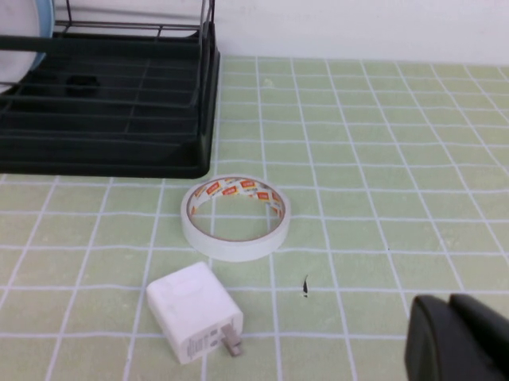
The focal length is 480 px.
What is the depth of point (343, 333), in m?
0.363
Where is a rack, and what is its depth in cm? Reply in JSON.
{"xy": [114, 105], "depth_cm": 54.0}
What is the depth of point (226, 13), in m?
0.702
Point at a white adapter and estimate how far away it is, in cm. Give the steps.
Position in the image: (199, 317)
Opposite edges: (175, 272), (216, 347)
Span in pixels = √((216 - 175)² + (347 - 272)²) = 85 px
Physical span ≈ 6.2 cm
Depth = focal length × physical span / span in pixels = 480 × 6.2 / 85 = 35.0 cm
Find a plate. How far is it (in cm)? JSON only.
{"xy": [18, 13], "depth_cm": 53.5}
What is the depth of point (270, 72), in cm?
69.0
